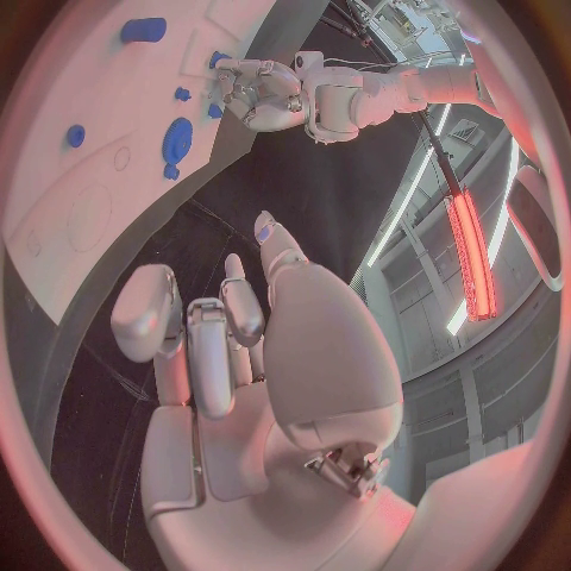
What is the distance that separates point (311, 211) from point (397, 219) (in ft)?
6.200

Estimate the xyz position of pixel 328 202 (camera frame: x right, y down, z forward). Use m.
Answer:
(0.350, -0.478, 1.069)

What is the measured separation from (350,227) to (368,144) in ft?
1.789

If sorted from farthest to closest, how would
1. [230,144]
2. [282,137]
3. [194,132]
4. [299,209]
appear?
[299,209] > [282,137] > [230,144] > [194,132]

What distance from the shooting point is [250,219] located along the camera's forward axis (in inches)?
40.47

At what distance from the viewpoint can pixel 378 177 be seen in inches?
39.97

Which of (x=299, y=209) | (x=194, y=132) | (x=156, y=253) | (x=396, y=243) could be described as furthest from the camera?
(x=396, y=243)

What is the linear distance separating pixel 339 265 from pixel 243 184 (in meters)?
0.903

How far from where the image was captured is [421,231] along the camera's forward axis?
2.323m

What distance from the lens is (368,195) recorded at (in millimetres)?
1069

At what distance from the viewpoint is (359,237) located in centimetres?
120.5

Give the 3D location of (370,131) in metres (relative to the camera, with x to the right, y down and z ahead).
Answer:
(0.664, -0.910, 0.862)

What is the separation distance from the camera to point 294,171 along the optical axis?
0.960m

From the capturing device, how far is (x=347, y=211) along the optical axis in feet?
3.630

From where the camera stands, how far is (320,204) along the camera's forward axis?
1.069m

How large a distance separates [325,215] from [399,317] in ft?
8.086

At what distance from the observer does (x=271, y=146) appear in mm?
875

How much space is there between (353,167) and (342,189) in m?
0.170

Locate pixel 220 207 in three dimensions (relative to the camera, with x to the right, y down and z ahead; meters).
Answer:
(-0.380, -0.399, 0.937)

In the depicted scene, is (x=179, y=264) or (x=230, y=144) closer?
(x=230, y=144)

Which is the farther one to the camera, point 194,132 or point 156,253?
point 156,253

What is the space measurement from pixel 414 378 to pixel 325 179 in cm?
186.7

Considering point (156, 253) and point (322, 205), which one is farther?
point (322, 205)
